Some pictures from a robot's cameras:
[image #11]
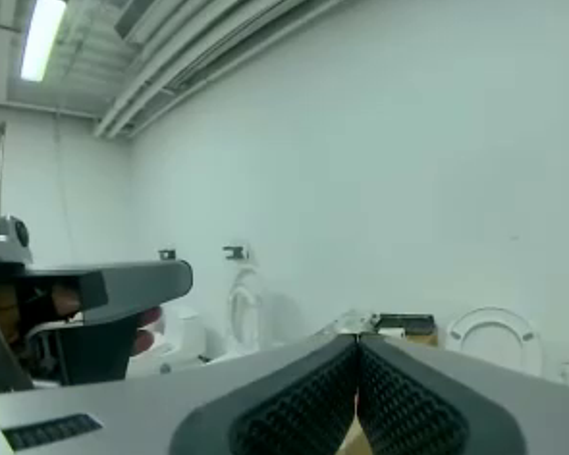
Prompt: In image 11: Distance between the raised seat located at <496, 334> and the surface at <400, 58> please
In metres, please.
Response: Around 1.40 m, point to point.

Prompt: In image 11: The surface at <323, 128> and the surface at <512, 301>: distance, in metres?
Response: My estimate is 1.37 m.

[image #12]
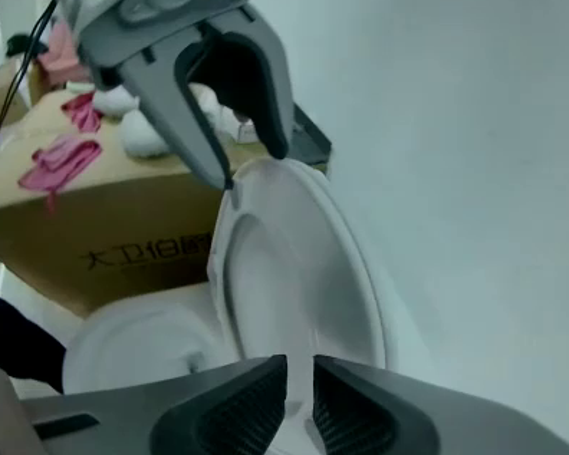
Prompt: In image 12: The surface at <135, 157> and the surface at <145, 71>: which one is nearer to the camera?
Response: The surface at <145, 71>.

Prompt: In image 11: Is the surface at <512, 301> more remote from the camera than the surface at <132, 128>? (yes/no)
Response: no

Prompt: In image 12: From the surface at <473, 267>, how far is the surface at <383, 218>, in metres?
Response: Approximately 0.18 m.

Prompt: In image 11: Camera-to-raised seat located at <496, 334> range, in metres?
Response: The camera is 0.90 m from the raised seat located at <496, 334>.

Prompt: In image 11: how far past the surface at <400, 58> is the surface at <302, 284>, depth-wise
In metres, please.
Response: by 0.55 m

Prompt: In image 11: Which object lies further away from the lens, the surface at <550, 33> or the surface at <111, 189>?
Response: The surface at <111, 189>, by depth.

